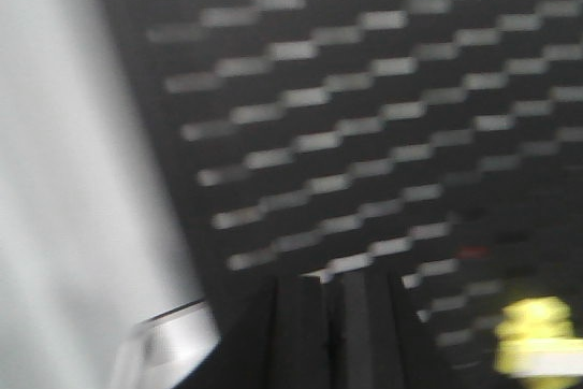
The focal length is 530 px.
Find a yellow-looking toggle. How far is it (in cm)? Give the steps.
Location: (540, 351)
Opposite edges: (522, 383), (572, 324)
Span in pixels = √((572 − 522)² + (383 − 324)²) = 77 px
Actual span ≈ 3.3 cm
Depth = focal length × actual span ÷ span in pixels = 530 × 3.3 ÷ 77 = 22.7 cm
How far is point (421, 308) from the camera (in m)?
0.21
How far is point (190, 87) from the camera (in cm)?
17.7
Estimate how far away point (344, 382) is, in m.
0.08
